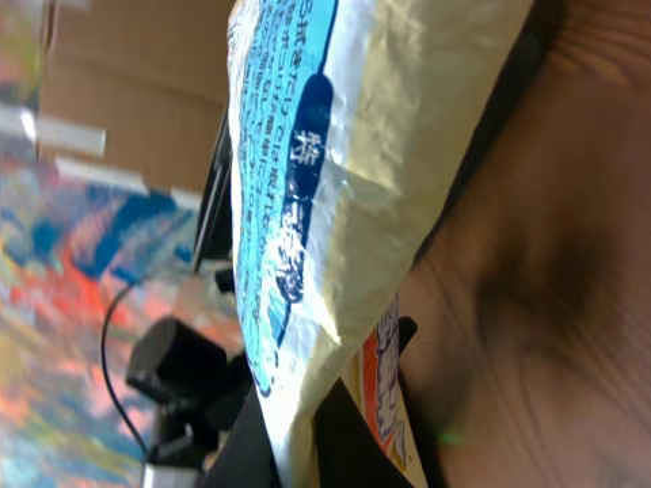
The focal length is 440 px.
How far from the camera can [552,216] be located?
401mm

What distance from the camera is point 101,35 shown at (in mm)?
724

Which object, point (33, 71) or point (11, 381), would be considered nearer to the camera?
point (33, 71)

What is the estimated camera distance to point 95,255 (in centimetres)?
95.0

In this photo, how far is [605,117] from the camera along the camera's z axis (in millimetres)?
378

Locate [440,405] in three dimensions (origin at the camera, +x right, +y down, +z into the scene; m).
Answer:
(0.118, 0.169, 0.469)

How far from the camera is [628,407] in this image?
0.302 metres

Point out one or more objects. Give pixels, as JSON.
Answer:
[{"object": "bag", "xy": [360, 163]}]

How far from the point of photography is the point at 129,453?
1.279 m

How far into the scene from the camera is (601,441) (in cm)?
31.1

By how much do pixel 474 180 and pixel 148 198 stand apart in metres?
0.664

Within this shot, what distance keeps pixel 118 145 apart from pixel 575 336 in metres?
0.798

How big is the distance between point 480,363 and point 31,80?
0.847m

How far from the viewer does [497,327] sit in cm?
42.7

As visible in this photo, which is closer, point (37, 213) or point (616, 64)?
point (616, 64)

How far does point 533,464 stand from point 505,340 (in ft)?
0.335

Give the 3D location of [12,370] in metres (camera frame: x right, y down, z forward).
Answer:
(-0.818, 0.333, 1.078)

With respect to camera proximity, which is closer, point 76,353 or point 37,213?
point 37,213
